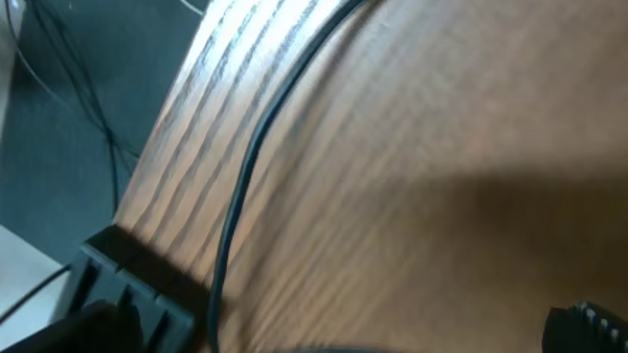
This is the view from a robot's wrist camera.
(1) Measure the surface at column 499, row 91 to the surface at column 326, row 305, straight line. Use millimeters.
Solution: 113 mm
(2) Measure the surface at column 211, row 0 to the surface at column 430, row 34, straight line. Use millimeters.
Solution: 81 mm
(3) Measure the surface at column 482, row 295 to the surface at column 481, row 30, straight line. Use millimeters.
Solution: 99 mm
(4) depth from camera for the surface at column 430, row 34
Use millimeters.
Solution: 149 mm
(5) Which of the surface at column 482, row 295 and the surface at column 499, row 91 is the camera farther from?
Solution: the surface at column 482, row 295
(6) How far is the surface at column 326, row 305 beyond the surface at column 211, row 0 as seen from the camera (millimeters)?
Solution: 29 mm
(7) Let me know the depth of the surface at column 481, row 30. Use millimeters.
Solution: 144 mm
